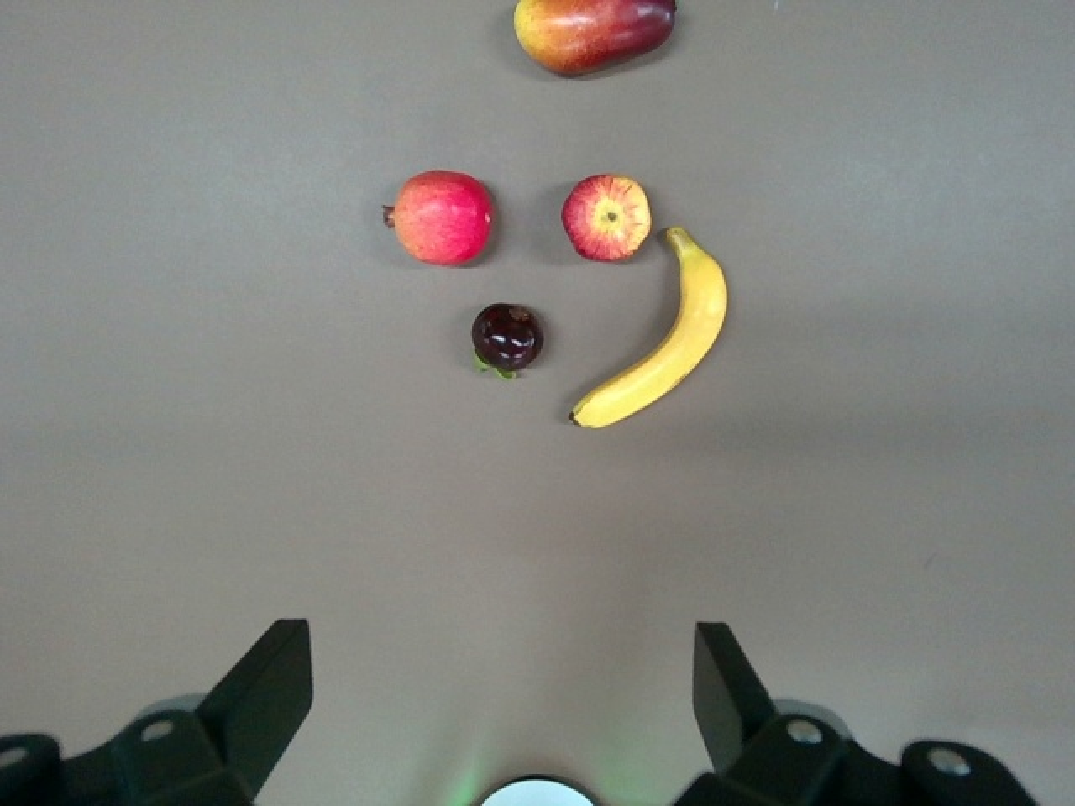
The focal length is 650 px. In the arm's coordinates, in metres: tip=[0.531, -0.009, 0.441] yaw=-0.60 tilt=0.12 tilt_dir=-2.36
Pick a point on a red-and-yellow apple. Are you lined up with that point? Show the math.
Red-and-yellow apple: pixel (607, 219)
Where the gripper would land: (543, 376)
Error right in the image ≈ 0.053 m
Error up in the image ≈ 0.135 m
Image right, in the arm's axes = (cos(yaw), sin(yaw)) = (cos(-0.60), sin(-0.60)) = (0.825, -0.565)
Image up, in the arm's axes = (-sin(yaw), cos(yaw)) = (0.565, 0.825)
Move = error right × image right + error up × image up = 0.053 × (0.825, -0.565) + 0.135 × (0.565, 0.825) = (0.120, 0.081) m
New position = tip + move = (0.531, -0.009) + (0.120, 0.081) = (0.651, 0.072) m
Length of the move = √(0.120² + 0.081²) = 0.145 m
Lined up (within 0.02 m)? 0.145 ≥ 0.02, so no
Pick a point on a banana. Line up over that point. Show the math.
Banana: pixel (659, 373)
Where the gripper would land: (543, 376)
Error right in the image ≈ 0.100 m
Error up in the image ≈ 0.008 m
Image right, in the arm's axes = (cos(yaw), sin(yaw)) = (cos(-0.60), sin(-0.60)) = (0.825, -0.565)
Image up, in the arm's axes = (-sin(yaw), cos(yaw)) = (0.565, 0.825)
Move = error right × image right + error up × image up = 0.100 × (0.825, -0.565) + 0.008 × (0.565, 0.825) = (0.087, -0.050) m
New position = tip + move = (0.531, -0.009) + (0.087, -0.050) = (0.618, -0.059) m
Length of the move = √(0.087² + (-0.050)²) = 0.100 m
Lined up to begin with (within 0.02 m)? 0.100 ≥ 0.02, so no
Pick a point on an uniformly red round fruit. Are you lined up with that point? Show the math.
Uniformly red round fruit: pixel (439, 217)
Where the gripper would land: (543, 376)
Error right in the image ≈ -0.077 m
Error up in the image ≈ 0.137 m
Image right, in the arm's axes = (cos(yaw), sin(yaw)) = (cos(-0.60), sin(-0.60)) = (0.825, -0.565)
Image up, in the arm's axes = (-sin(yaw), cos(yaw)) = (0.565, 0.825)
Move = error right × image right + error up × image up = -0.077 × (0.825, -0.565) + 0.137 × (0.565, 0.825) = (0.014, 0.157) m
New position = tip + move = (0.531, -0.009) + (0.014, 0.157) = (0.545, 0.148) m
Length of the move = √(0.014² + 0.157²) = 0.158 m
Lined up (within 0.02 m)? 0.158 ≥ 0.02, so no
